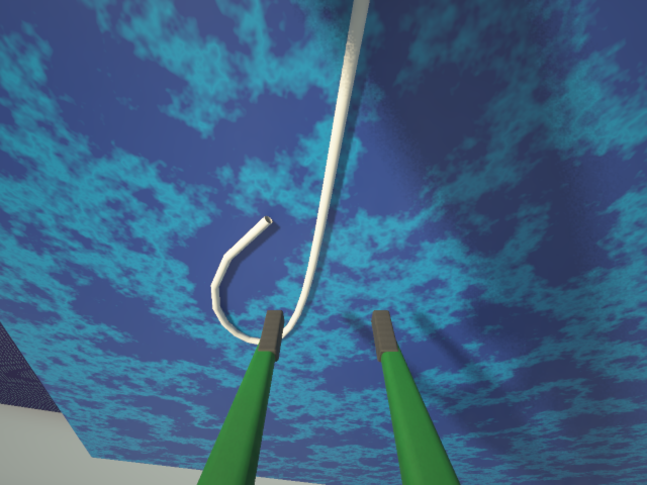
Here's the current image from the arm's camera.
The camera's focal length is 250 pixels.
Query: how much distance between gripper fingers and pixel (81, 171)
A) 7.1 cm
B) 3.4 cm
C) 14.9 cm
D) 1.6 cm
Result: C
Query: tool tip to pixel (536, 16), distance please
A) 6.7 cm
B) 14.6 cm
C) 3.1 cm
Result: B
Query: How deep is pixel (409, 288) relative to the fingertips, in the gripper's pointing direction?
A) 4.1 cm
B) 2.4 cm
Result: A
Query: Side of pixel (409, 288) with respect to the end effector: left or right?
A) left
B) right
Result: B
